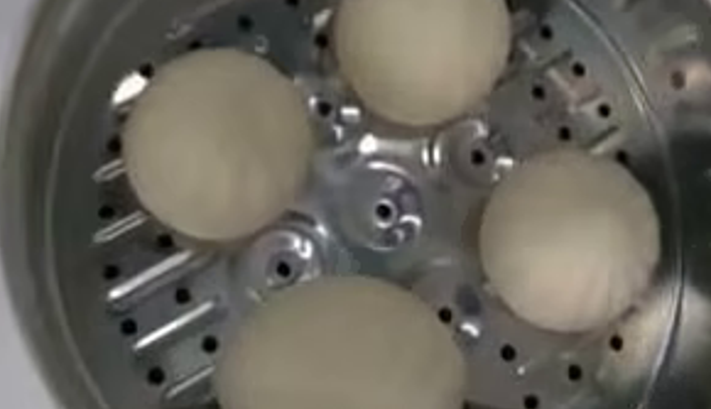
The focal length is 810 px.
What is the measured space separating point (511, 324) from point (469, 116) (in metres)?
0.094

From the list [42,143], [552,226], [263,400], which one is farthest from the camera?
[552,226]

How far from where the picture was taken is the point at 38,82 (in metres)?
0.265

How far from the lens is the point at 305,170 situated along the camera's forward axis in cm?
31.8

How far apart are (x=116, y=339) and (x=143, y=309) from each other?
16 mm

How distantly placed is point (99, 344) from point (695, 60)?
0.872 feet

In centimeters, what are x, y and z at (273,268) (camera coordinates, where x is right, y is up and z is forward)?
(-3.5, -2.7, 33.2)

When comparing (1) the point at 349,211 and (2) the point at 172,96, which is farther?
(1) the point at 349,211

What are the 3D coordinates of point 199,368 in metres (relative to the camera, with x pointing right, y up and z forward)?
(-0.064, -0.067, 0.320)

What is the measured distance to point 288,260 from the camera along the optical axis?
0.334 meters

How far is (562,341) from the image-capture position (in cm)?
34.8

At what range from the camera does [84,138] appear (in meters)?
0.328

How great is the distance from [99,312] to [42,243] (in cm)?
4.2

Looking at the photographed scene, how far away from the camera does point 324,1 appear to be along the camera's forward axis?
0.369 meters

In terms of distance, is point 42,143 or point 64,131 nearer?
point 42,143

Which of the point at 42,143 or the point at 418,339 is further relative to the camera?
the point at 42,143

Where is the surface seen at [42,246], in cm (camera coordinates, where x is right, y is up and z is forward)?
(-11.4, -1.5, 28.5)

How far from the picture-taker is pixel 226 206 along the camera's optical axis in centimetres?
29.8

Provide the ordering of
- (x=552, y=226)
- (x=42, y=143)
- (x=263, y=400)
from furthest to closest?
1. (x=552, y=226)
2. (x=42, y=143)
3. (x=263, y=400)

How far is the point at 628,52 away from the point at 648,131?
37mm

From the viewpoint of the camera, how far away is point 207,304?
327 millimetres

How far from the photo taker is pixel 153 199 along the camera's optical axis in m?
0.299

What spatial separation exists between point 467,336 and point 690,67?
0.474ft
